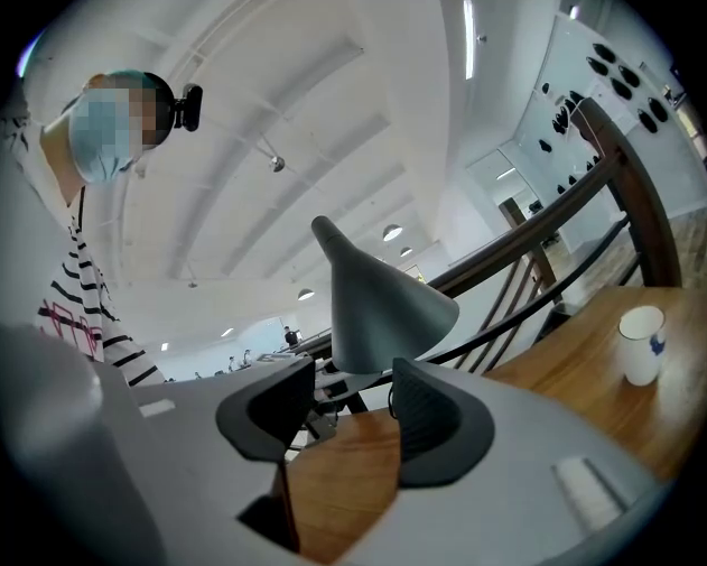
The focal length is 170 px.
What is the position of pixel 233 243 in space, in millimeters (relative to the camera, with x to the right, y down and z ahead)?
(-3159, -1017, 3855)

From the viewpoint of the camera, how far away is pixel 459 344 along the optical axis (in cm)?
58.0

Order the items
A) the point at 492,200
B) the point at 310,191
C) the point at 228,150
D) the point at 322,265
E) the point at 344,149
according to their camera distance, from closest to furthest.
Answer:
the point at 228,150 < the point at 492,200 < the point at 344,149 < the point at 310,191 < the point at 322,265

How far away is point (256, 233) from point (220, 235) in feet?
2.988

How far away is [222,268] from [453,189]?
6.342 metres

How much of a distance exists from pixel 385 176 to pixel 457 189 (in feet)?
7.033

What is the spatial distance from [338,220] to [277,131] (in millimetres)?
3068

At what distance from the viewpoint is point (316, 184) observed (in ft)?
11.531

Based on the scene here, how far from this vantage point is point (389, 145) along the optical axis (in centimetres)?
322.6

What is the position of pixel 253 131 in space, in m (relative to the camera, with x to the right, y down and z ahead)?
(-1.506, -2.277, 1.796)

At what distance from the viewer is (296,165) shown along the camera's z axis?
285.1 cm

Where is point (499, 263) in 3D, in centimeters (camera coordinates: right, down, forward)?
(44.5, -5.5, 42.5)

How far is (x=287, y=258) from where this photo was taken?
5504mm

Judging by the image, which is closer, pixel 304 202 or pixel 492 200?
pixel 492 200

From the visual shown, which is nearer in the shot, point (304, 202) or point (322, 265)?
point (304, 202)

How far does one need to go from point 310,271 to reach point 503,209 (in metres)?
6.167

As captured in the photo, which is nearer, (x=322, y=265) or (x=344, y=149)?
(x=344, y=149)

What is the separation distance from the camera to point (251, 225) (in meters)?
3.685

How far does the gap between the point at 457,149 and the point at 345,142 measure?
7.027 feet

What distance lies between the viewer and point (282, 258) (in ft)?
17.747

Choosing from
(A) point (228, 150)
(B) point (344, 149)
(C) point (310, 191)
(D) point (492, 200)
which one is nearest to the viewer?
(A) point (228, 150)

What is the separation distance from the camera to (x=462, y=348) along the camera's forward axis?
568 millimetres

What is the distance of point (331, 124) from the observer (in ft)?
7.657
